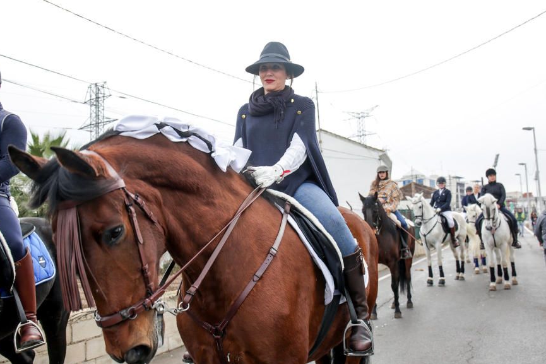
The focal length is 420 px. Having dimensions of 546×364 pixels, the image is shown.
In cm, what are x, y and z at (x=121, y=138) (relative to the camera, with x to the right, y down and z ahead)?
(-77, -22, 215)

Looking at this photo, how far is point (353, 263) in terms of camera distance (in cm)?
302

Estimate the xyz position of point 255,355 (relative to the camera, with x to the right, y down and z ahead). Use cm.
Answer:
(-9, 89, 219)

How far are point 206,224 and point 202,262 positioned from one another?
0.19m

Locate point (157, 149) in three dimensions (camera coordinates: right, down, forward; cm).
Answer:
(-58, -17, 215)

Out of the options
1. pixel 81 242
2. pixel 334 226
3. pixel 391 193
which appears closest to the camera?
pixel 81 242

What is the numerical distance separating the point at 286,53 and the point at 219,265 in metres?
1.78

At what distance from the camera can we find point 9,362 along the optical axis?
4.47m

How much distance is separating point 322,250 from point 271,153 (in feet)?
2.55

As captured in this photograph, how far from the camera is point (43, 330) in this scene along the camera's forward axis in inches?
173

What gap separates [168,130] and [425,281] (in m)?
11.8

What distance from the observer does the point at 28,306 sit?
3.40 metres

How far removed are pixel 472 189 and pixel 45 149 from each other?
47.0 feet

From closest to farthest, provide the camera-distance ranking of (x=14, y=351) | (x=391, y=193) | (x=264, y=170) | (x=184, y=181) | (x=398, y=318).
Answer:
(x=184, y=181) → (x=264, y=170) → (x=14, y=351) → (x=398, y=318) → (x=391, y=193)

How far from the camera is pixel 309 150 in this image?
9.91 feet

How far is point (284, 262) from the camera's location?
95.7 inches

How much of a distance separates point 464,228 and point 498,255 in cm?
252

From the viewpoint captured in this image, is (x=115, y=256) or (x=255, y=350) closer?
(x=115, y=256)

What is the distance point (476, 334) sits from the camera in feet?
21.6

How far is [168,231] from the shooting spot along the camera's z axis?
2110 mm

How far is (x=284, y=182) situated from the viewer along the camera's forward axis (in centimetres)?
313

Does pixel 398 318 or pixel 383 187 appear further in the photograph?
pixel 383 187
